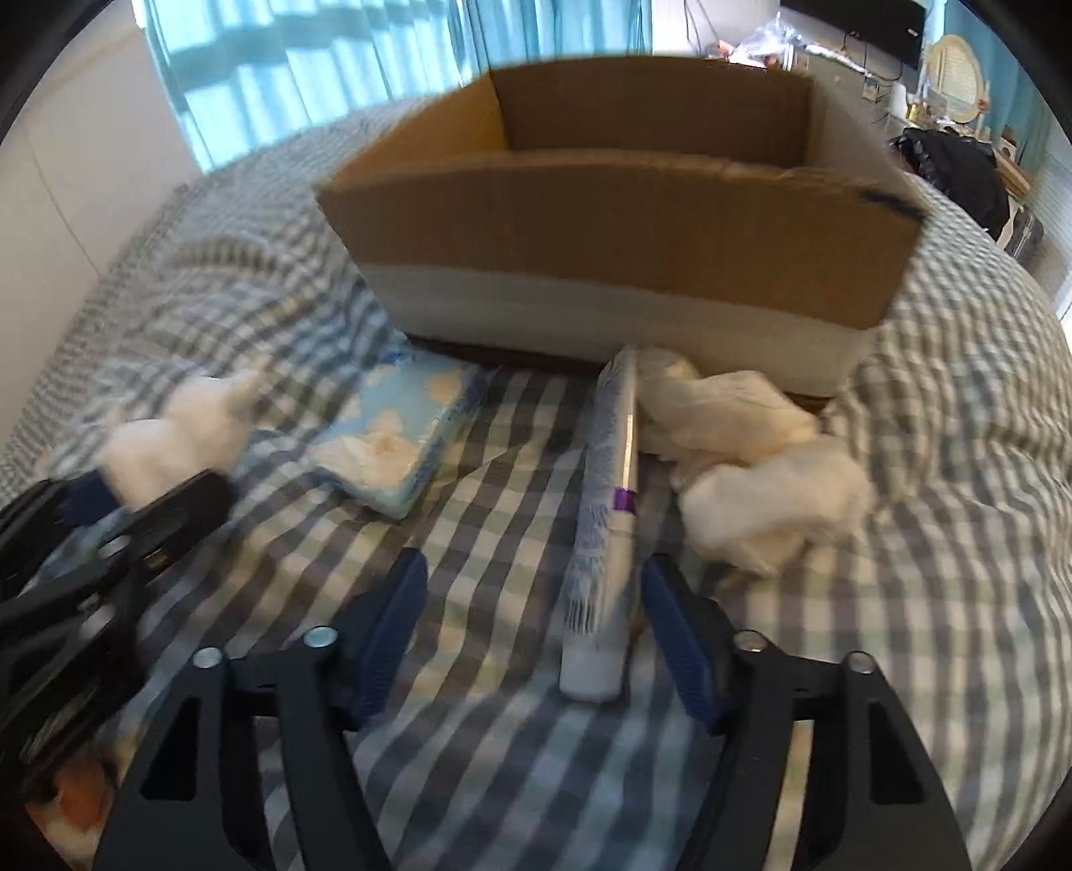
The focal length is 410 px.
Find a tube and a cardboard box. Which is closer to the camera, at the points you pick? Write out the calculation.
Tube: at (601, 587), depth ≈ 11.6 cm
Cardboard box: at (705, 210), depth ≈ 8.9 cm
Comparison: 8.9 < 11.6
Closer to the camera: cardboard box
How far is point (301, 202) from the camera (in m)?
0.277
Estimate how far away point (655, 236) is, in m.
0.103
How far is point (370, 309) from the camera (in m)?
0.240
